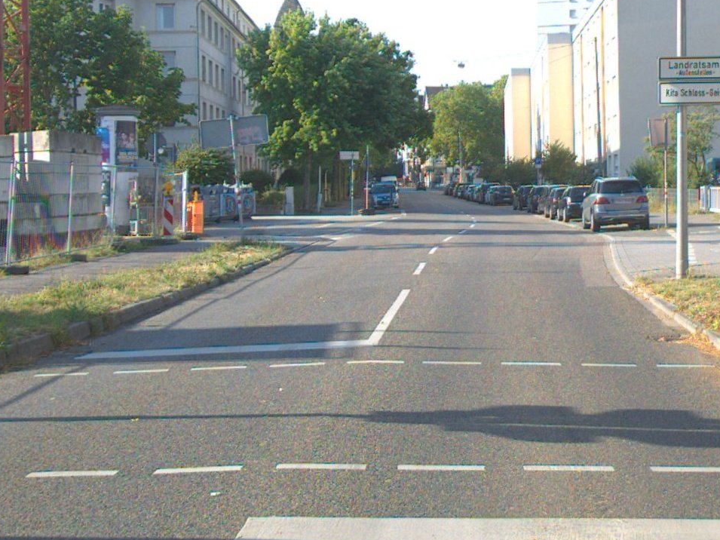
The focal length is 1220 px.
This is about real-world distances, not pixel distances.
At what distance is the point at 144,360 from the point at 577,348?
4.14 meters

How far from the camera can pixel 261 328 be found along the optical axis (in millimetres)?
14190

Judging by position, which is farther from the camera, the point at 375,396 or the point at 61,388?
the point at 61,388

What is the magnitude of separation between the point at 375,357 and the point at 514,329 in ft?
8.71

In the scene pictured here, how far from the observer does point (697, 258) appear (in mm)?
22105

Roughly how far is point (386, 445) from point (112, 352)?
5813 mm

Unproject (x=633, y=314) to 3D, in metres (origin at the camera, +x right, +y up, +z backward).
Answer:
(3.31, -0.52, -14.57)

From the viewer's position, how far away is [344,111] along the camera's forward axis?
6853cm

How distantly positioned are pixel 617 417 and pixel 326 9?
6402 centimetres

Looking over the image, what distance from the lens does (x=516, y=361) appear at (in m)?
10.9

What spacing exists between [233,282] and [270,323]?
707cm

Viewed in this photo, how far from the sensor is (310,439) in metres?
7.71

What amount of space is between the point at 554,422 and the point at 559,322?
5.83m

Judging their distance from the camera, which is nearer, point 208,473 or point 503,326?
point 208,473

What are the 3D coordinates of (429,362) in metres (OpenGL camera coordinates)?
(0.62, -0.78, -10.84)

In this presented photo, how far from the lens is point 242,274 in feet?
76.4

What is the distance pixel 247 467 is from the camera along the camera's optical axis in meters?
7.01

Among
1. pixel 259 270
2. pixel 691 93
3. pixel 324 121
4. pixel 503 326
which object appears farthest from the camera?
pixel 324 121

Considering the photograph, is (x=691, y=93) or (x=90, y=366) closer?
(x=90, y=366)

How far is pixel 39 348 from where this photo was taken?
13185 millimetres

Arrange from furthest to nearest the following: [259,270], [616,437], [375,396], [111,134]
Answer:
[111,134]
[259,270]
[375,396]
[616,437]

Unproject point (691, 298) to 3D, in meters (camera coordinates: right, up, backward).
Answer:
(4.17, -0.35, -15.04)

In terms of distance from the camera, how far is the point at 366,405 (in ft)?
28.7
